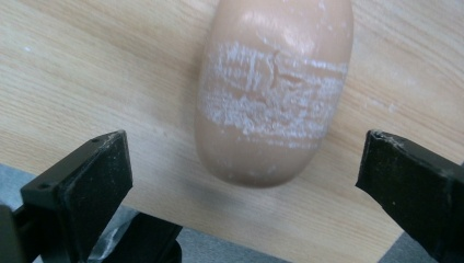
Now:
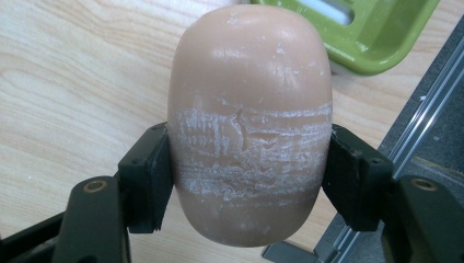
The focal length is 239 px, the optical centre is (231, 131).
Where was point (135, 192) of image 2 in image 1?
on the gripper
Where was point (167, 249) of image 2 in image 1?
hidden
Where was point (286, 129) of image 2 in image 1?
moved
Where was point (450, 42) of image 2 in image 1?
out of view
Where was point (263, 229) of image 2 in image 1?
moved
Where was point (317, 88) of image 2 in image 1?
moved
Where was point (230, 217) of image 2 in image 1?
moved
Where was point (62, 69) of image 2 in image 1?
out of view
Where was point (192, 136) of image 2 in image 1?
moved
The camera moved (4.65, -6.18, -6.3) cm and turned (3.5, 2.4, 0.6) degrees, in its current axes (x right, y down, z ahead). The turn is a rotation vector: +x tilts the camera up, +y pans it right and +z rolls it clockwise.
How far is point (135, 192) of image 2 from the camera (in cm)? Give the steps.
Match in image 1: it moves with the camera, so can't triangulate
Depth by eye ≈ 6.7 cm
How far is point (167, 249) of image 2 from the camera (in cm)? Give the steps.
Match in image 1: hidden, so can't triangulate
Depth by eye ≈ 19.0 cm
